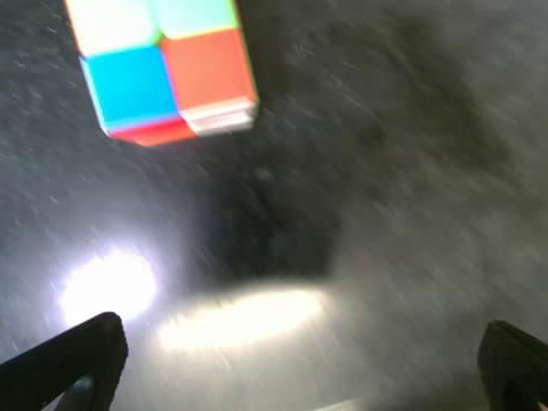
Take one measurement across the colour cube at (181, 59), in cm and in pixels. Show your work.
Real size ≈ 5.2 cm
Endpoints: (85, 77), (246, 48)
Size in pixels = √((246 − 85)² + (77 − 48)²) = 164 px
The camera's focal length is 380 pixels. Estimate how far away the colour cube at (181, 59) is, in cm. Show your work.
Depth = focal length × real size ÷ size in pixels = 380 × 5.2 ÷ 164 = 12.0 cm
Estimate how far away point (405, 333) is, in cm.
18.8
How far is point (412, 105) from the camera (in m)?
0.183
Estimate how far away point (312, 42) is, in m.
0.176
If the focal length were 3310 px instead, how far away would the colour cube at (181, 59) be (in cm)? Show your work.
Depth = focal length × real size ÷ size in pixels = 3310 × 5.2 ÷ 164 = 105.0 cm
